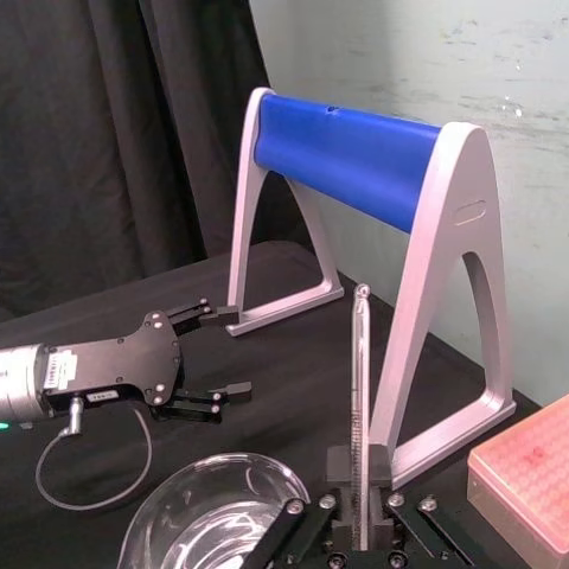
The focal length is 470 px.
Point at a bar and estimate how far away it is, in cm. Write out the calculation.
Position in the image: (349, 160)
Edges: (326, 195), (352, 110)
Size in the image = √((352 − 326)² + (195 − 110)²) = 89 px
Real size ≈ 7.1 cm
Distance = focal length × real size / size in the image = 470 × 7.1 / 89 = 37.5 cm
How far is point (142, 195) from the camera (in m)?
0.981
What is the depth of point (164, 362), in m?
0.358
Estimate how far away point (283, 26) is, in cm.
112.3
